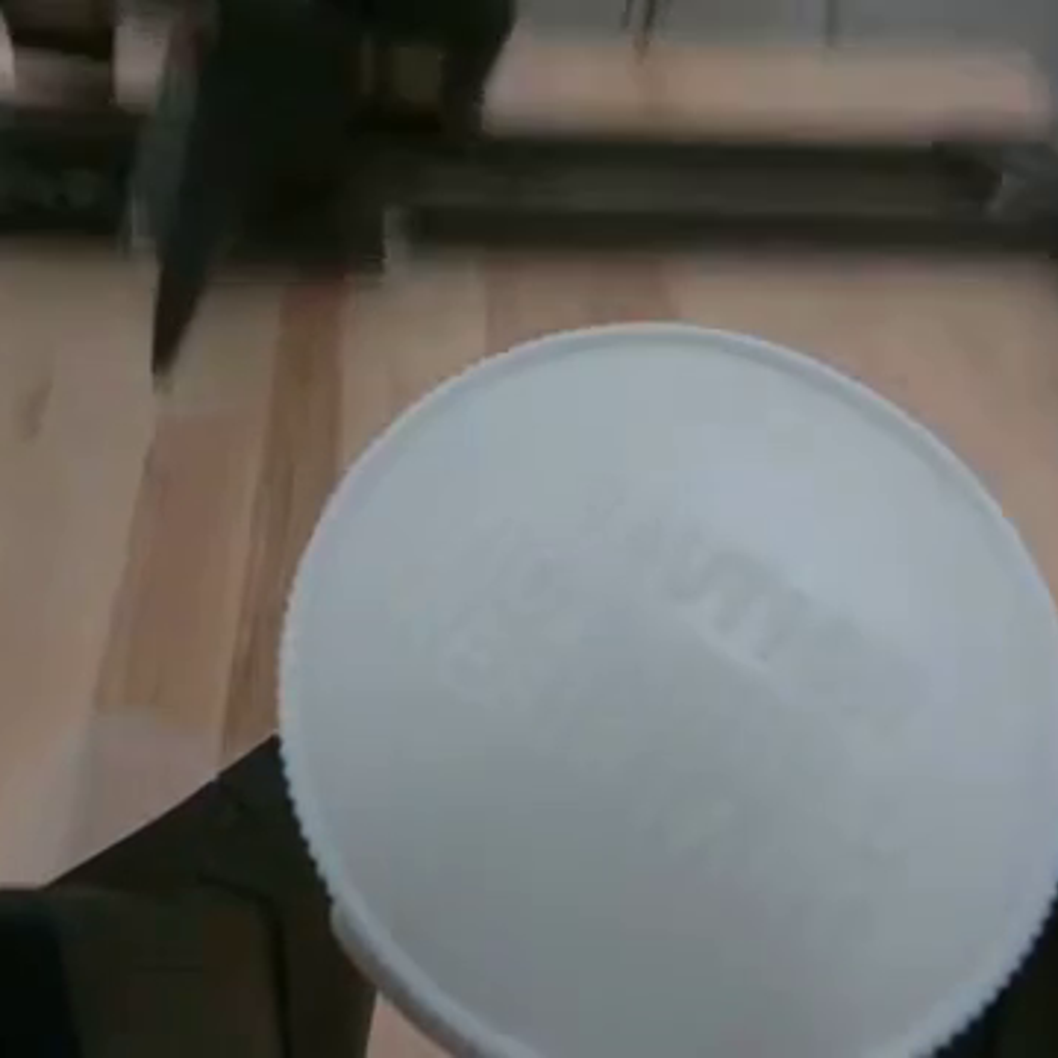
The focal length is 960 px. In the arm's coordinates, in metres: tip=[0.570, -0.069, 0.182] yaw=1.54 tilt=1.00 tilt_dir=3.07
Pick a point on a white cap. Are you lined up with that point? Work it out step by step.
White cap: pixel (677, 692)
Where the gripper would land if it went straight down: (579, 695)
Gap right in the picture: about -0.001 m
Gap up in the picture: about -0.023 m
Picture right, in the arm's axes = (cos(yaw), sin(yaw)) = (cos(1.54), sin(1.54)) = (0.031, 1.000)
Picture up, in the arm's axes = (-sin(yaw), cos(yaw)) = (-1.000, 0.031)
Move = gap right * picture right + gap up * picture up = -0.001 * (0.031, 1.000) + (-0.023) * (-1.000, 0.031) = (0.023, -0.002) m
Target = tip + move = (0.570, -0.069) + (0.023, -0.002) = (0.593, -0.071) m
Length of the move = sqrt(0.023^2 + (-0.002)^2) = 0.023 m
Lined up (within 0.02 m)? 0.023 >= 0.02, so no
